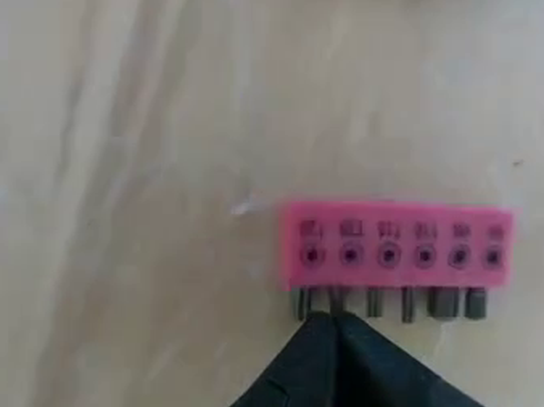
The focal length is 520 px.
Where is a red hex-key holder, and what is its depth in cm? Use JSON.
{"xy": [374, 246], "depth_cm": 10.2}
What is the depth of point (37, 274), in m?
0.10
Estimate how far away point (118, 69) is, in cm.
9.8
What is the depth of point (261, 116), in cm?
10.4
